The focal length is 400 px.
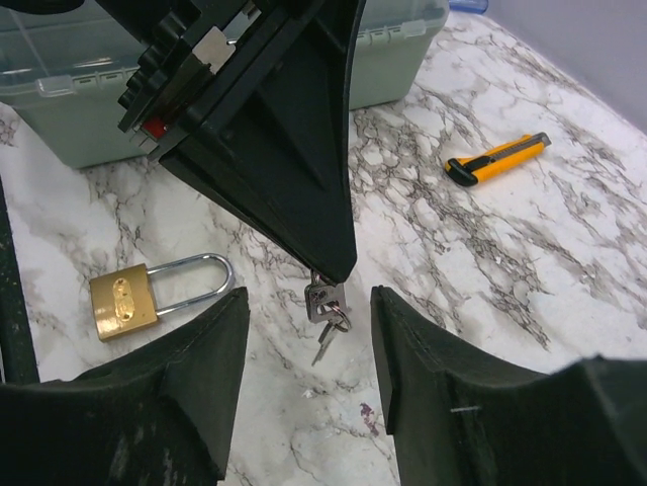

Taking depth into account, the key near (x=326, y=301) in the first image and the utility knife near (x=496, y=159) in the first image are 35.5 centimetres apart.
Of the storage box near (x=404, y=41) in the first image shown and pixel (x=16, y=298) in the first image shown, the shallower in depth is pixel (x=16, y=298) in the first image shown.
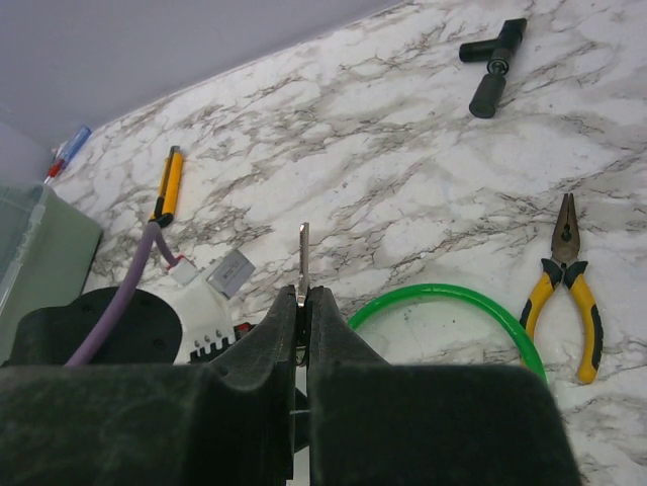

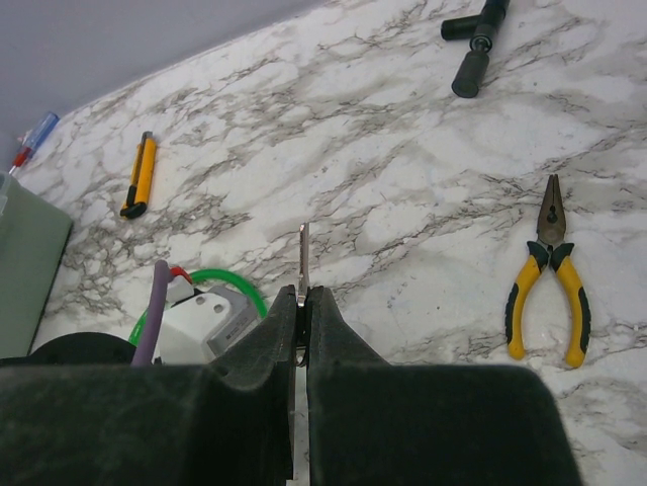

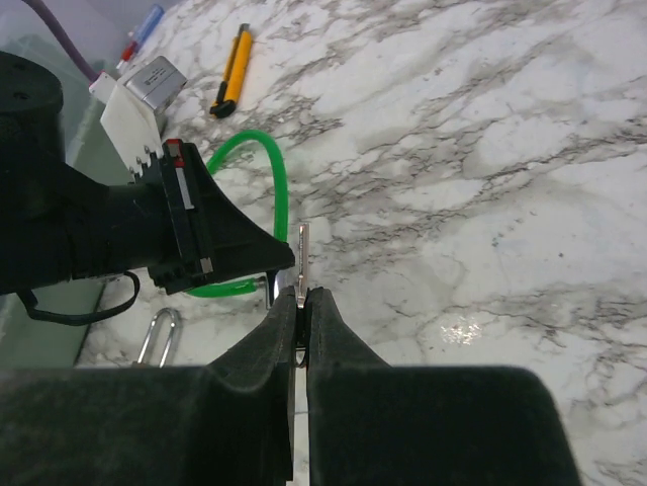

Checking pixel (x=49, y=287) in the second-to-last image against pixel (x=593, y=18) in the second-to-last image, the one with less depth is pixel (x=593, y=18) in the second-to-last image.
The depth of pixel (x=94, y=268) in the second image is 61.3 centimetres.
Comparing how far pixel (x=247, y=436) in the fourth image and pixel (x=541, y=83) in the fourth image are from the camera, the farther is pixel (x=541, y=83) in the fourth image.
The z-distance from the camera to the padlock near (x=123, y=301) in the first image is 31.9 centimetres.
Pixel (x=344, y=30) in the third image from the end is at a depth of 59.4 centimetres.
